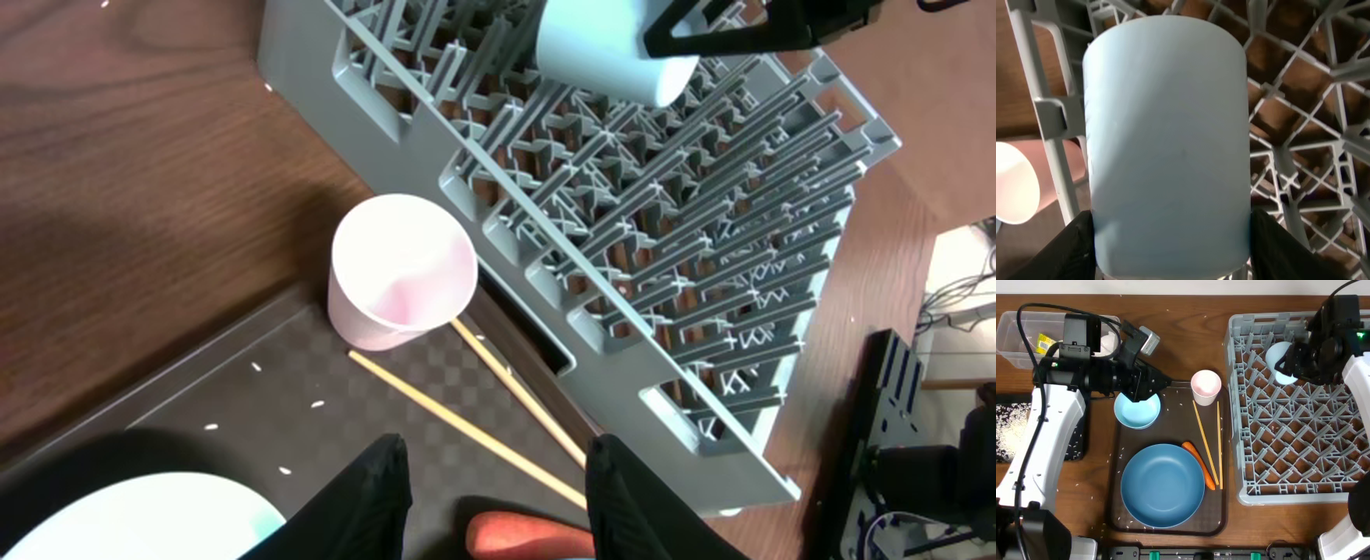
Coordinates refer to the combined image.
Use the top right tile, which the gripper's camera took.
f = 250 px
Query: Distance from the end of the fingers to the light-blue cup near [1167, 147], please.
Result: Measured at the fingertips, my distance to the light-blue cup near [1167, 147] is 3.8 cm.
